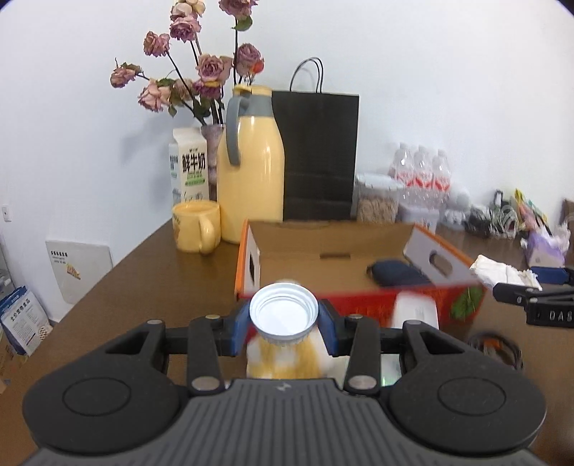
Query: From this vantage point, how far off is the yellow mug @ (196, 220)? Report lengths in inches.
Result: around 18.1 inches
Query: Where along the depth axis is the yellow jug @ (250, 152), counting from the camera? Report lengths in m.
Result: around 0.467 meters
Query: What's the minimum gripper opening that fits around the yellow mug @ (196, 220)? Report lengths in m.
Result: around 0.090 meters
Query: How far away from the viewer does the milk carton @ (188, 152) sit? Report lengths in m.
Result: around 0.542 meters
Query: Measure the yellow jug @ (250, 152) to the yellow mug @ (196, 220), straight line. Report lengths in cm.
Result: around 15.6 centimeters
